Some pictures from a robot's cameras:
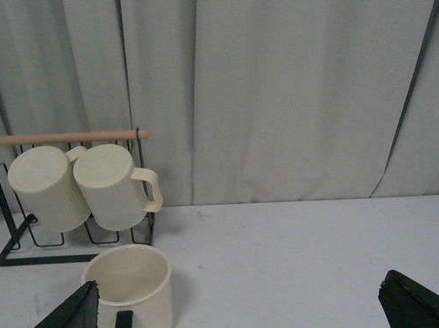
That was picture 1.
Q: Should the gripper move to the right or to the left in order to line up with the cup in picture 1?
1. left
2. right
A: 1
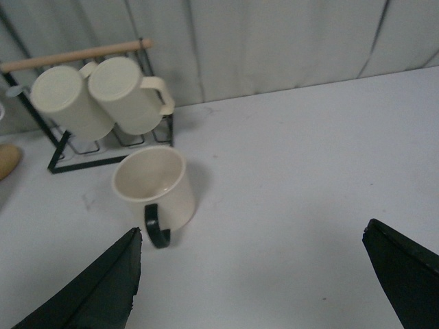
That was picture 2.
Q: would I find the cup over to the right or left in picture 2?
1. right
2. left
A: 2
